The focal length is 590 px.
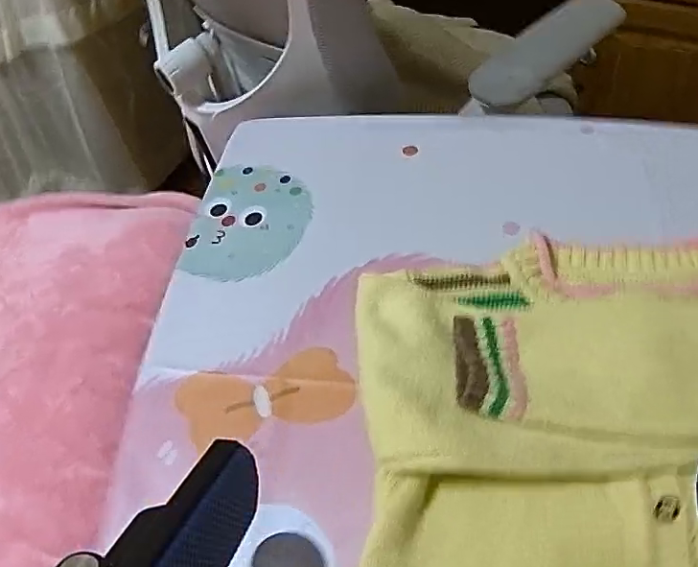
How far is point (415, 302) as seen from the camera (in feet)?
1.15

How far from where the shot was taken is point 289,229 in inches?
16.95

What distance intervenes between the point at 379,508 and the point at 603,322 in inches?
6.41

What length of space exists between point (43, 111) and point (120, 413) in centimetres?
100.2

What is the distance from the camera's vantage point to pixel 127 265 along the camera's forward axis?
59.5 cm

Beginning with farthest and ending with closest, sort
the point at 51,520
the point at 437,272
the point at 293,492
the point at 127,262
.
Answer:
the point at 127,262 > the point at 51,520 > the point at 437,272 > the point at 293,492

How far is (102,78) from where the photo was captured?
1.16 meters

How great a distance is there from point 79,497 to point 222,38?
501 millimetres

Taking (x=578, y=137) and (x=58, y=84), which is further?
(x=58, y=84)

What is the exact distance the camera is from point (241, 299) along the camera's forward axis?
0.40 meters

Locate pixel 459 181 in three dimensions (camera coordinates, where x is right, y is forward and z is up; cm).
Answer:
(8.3, 43.7, 7.7)

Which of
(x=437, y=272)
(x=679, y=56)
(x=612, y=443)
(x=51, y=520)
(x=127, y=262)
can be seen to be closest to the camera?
(x=612, y=443)

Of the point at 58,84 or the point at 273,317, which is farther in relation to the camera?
the point at 58,84

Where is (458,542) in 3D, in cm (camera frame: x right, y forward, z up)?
(5.0, 27.0, -12.9)

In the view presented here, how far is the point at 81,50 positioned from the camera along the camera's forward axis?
3.534 feet

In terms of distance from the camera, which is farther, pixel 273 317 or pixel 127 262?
pixel 127 262

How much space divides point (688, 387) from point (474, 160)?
24.7 centimetres

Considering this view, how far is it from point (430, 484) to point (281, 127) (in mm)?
346

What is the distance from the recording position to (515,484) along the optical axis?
0.927 ft

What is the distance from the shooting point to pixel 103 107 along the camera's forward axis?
3.902ft

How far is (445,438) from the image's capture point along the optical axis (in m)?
0.28

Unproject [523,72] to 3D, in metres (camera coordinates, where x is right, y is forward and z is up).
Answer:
(0.158, 0.513, 0.201)

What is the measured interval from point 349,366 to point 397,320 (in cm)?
4.1
